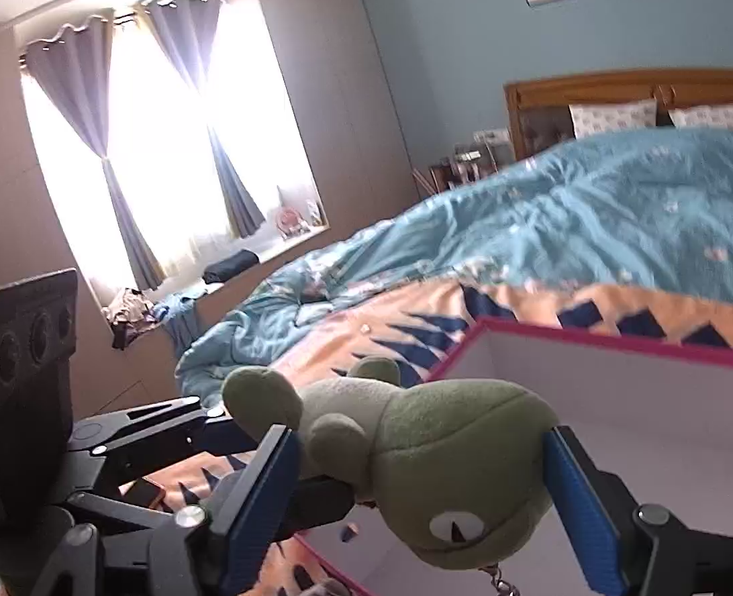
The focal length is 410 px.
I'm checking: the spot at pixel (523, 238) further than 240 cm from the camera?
No

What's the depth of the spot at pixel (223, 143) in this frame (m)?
2.304 m

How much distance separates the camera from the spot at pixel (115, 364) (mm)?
1828 mm

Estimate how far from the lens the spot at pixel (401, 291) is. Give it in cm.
72.7 cm

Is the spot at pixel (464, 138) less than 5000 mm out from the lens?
Yes

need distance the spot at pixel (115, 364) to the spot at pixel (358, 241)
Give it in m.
1.450 m

